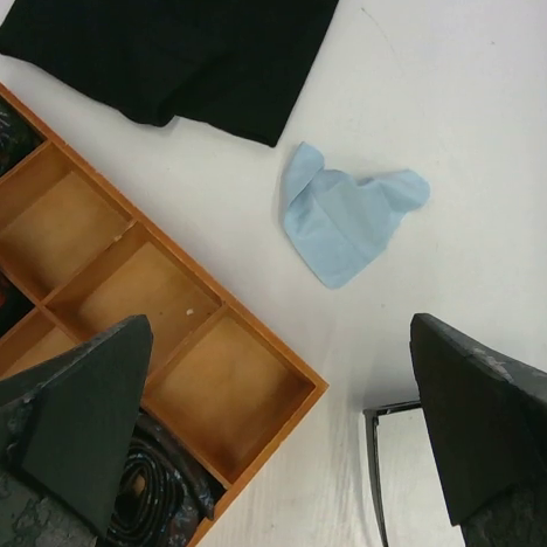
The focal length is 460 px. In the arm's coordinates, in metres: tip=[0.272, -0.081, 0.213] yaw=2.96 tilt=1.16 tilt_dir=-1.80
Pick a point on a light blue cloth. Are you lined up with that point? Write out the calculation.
Light blue cloth: at (341, 220)
Where the gripper would land if it went straight down: (249, 366)
Offset right in the image ≈ 0.072 m
Offset up in the image ≈ 0.113 m
Image right, in the arm's axes = (cos(yaw), sin(yaw)) = (cos(2.96), sin(2.96)) = (-0.984, 0.181)
Image up, in the arm's axes = (-sin(yaw), cos(yaw)) = (-0.181, -0.984)
Move = offset right * image right + offset up * image up = 0.072 * (-0.984, 0.181) + 0.113 * (-0.181, -0.984) = (-0.091, -0.098) m
Goal = tip + move = (0.272, -0.081) + (-0.091, -0.098) = (0.181, -0.179) m
Length of the move = sqrt((-0.091)^2 + (-0.098)^2) = 0.134 m
Lined up (within 0.02 m)? 0.134 >= 0.02, so no
